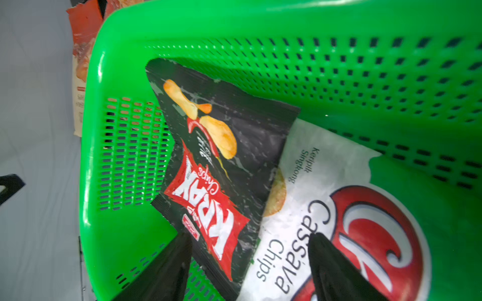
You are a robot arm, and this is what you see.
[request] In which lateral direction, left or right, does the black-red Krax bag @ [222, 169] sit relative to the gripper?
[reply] left
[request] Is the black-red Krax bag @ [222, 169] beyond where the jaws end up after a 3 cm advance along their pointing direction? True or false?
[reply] true
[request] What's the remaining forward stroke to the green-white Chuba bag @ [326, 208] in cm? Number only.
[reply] 3.3
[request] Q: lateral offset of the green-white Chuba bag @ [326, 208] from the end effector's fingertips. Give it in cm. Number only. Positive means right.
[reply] +5.9
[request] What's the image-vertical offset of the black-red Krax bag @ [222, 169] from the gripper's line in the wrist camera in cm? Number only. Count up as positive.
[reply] +1.0
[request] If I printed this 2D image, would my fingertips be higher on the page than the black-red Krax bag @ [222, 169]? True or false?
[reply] false
